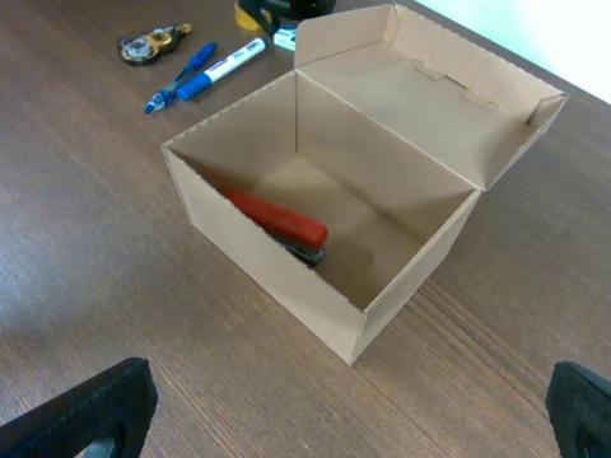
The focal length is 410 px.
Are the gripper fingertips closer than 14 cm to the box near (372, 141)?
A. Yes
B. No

B

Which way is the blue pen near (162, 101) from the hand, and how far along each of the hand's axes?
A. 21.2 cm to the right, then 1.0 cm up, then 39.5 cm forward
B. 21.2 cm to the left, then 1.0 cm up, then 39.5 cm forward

B

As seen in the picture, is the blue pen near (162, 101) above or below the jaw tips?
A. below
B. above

B

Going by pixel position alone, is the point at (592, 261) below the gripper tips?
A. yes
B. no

B

